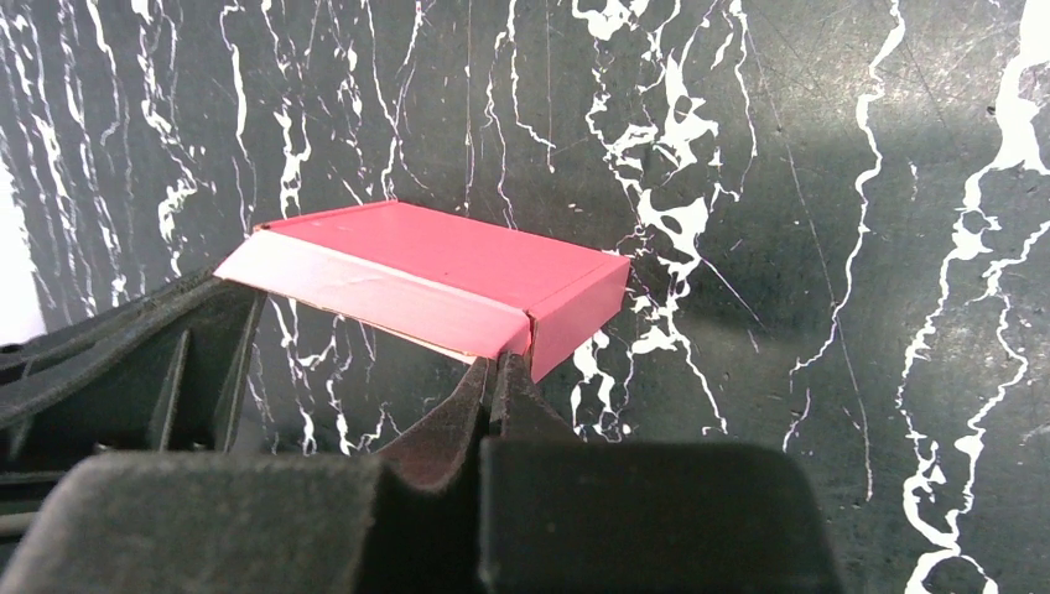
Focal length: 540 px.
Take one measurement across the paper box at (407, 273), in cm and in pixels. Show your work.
True size ≈ 13.5 cm
Opposite edges: (254, 234), (600, 324)
Apparent size = √((600 − 254)² + (324 − 234)²) = 358 px
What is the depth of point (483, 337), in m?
0.159
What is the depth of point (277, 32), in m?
0.284
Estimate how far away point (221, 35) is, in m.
0.305
